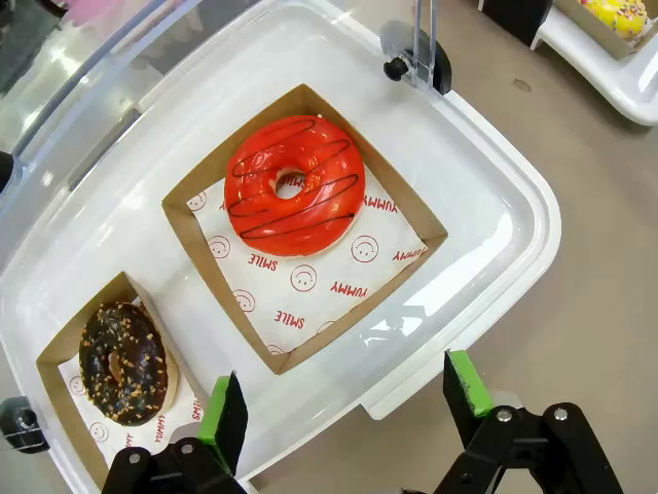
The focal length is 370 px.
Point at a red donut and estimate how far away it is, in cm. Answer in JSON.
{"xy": [300, 225], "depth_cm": 21.7}
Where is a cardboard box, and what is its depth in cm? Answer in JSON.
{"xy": [302, 100], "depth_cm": 24.4}
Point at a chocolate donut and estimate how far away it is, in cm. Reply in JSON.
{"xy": [129, 373], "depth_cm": 21.6}
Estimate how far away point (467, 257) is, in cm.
22.8
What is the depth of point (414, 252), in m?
0.234
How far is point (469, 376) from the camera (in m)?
0.113
